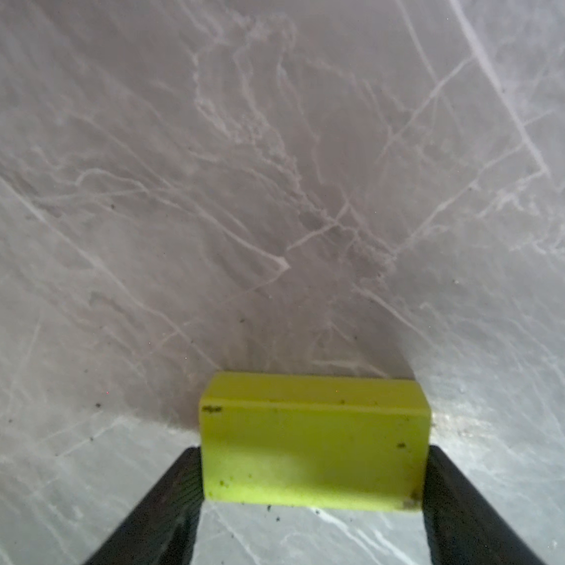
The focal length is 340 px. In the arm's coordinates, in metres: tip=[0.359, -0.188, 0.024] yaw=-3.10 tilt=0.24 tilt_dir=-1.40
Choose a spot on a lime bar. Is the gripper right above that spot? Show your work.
Lime bar: at (319, 441)
Where the gripper would land: (310, 469)
Gap right in the image ≈ 0.002 m
Gap up in the image ≈ 0.012 m
Image right, in the arm's axes = (cos(yaw), sin(yaw)) = (cos(-3.10), sin(-3.10)) = (-0.999, -0.042)
Image up, in the arm's axes = (-sin(yaw), cos(yaw)) = (0.042, -0.999)
Move = gap right × image right + gap up × image up = 0.002 × (-0.999, -0.042) + 0.012 × (0.042, -0.999) = (-0.001, -0.012) m
New position = tip + move = (0.359, -0.188) + (-0.001, -0.012) = (0.358, -0.200) m
Length of the move = √((-0.001)² + (-0.012)²) = 0.012 m
Lined up (within 0.02 m)? 0.012 < 0.02, so yes
